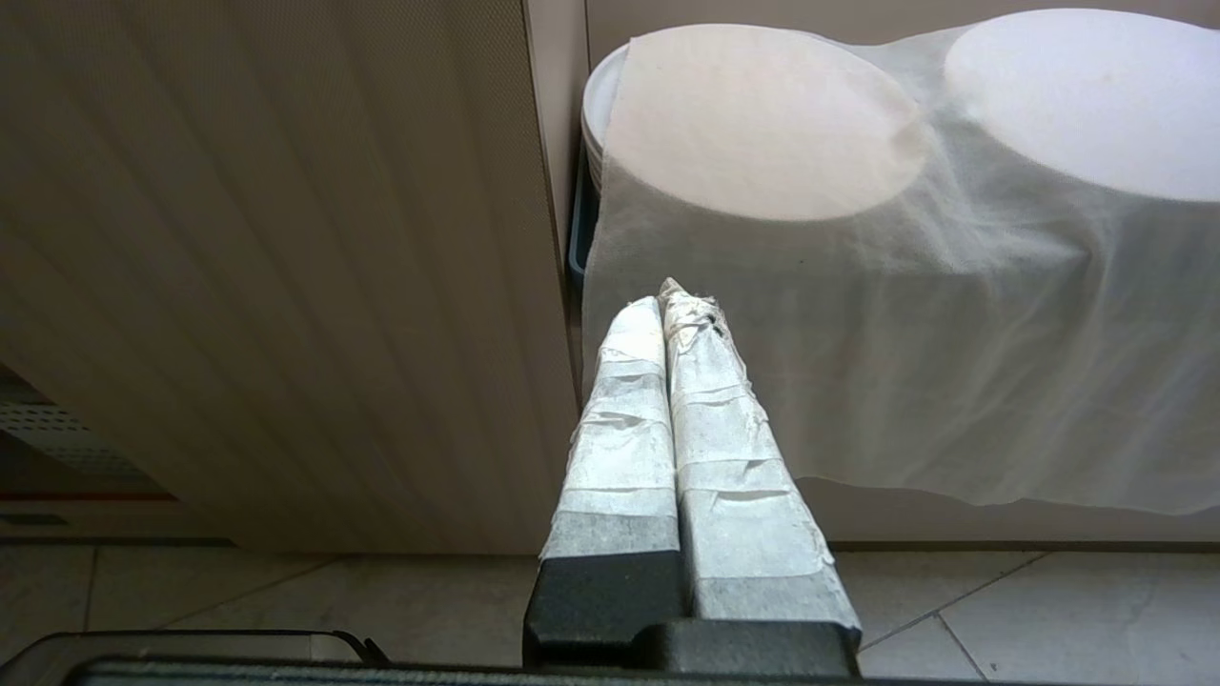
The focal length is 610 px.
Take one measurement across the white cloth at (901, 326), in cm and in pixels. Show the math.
Real span ≈ 38.2 cm
Opposite edges: (901, 40), (901, 488)
Apparent span = 488 − 40 = 448 px
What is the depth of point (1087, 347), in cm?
41.6
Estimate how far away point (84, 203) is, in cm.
33.0
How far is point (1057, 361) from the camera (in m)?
0.42
